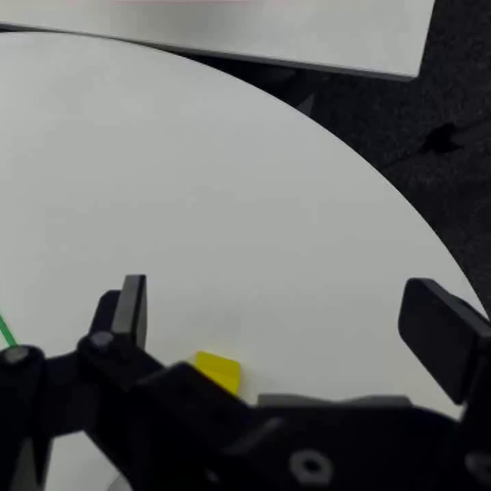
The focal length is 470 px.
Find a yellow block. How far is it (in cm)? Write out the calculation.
Position in the image: (221, 369)
Edge pixels: (198, 353), (239, 381)
Size in pixels = sqrt((239 - 198)^2 + (381 - 353)^2) = 50 px
Physical size ≈ 5.7 cm
Distance from the camera = focal length * physical size / size in pixels = 470 * 5.7 / 50 = 53.6 cm
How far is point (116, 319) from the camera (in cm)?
12.9
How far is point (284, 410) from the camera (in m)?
0.09
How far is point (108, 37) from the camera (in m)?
0.54
